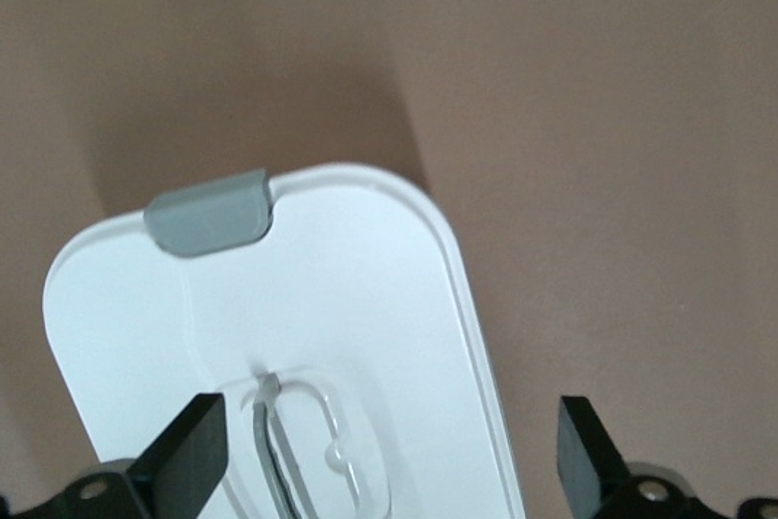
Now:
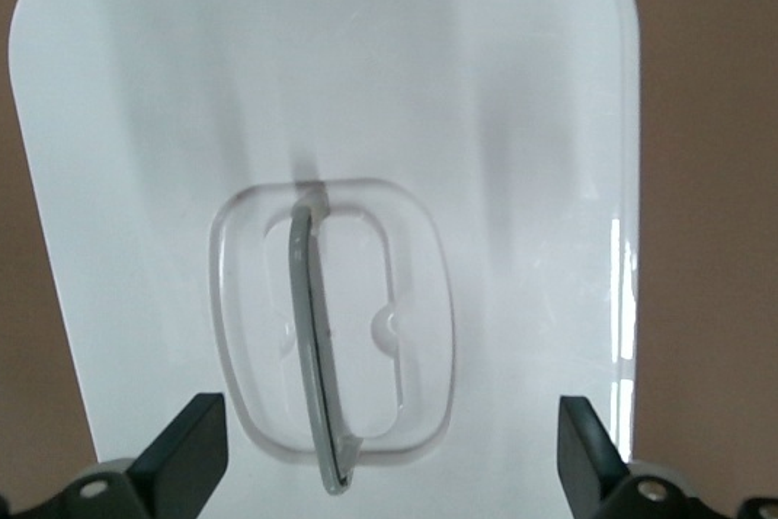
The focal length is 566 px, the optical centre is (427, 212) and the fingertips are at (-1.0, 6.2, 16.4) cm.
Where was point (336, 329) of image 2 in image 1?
[301, 463]
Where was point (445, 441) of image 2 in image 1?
out of view
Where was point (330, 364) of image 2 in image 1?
[302, 486]
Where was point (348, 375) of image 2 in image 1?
[316, 491]
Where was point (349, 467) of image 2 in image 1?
out of view
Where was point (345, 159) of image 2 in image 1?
[283, 357]
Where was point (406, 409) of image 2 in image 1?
[362, 505]
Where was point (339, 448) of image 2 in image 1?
out of view
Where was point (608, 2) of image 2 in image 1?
[430, 236]
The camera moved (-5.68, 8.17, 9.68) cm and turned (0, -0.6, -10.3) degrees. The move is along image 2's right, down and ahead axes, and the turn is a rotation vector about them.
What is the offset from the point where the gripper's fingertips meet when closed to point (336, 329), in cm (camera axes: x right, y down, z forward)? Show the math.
Match in image 1: (301, 463)
Lens distortion: small
Corrected for the turn = (301, 463) rotated by (0, 0.6, 10.3) degrees = (264, 436)
Parallax in y = 436 − 329 = 107 px
Pixels from centre = 436 − 212 = 224 px
Depth = (focal length × move down − pixels from centre × move ahead) / parallax = (566 × 8.17 − 224 × 9.68) / 107 = (4624.22 − 2168.32) / 107 = 2455.9 / 107 = 23.0 cm
Right of the camera = (x − centre x) × depth / focal length = (336 − 427) × 23.0 / 566 = -3.7 cm
Down from the camera = (y − centre y) × depth / focal length = (329 − 212) × 23.0 / 566 = 4.8 cm
Offset = (right, down, depth) − fingertips = (-3.7, 4.8, 23.0) − (-1.0, 6.2, 16.4) = (-2.7, -1.4, 6.6) cm
Is that point where the fingertips would close? no
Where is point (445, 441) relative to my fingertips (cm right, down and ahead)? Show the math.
Match in image 1: out of view, so can't triangulate
Estimated depth ≈ 23.6 cm
Right of the camera = (x − centre x) × depth / focal length = (445 − 427) × 23.6 / 566 = 0.8 cm
Down from the camera = (y − centre y) × depth / focal length = (441 − 212) × 23.6 / 566 = 9.5 cm
Offset = (right, down, depth) − fingertips = (0.8, 9.5, 23.6) − (-1.0, 6.2, 16.4) = (1.8, 3.3, 7.2) cm
Is that point where the fingertips would close? no
